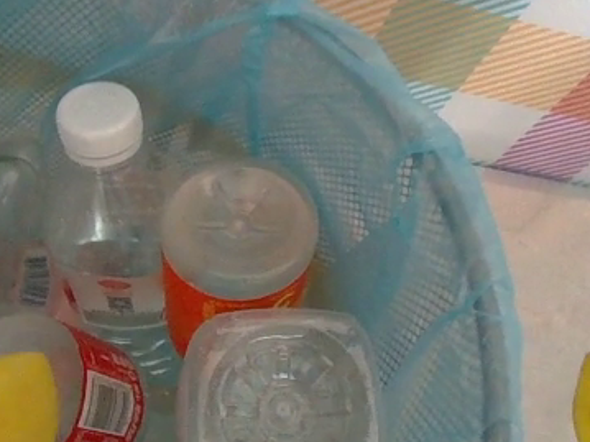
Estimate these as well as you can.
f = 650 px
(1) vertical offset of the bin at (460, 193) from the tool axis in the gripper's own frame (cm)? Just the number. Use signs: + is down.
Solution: 3.2
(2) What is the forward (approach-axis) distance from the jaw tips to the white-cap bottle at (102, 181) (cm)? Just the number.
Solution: 16.4
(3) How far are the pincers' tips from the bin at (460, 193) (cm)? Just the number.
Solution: 12.3
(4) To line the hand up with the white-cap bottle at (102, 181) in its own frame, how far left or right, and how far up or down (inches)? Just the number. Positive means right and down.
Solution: [-3.4, 2.3]
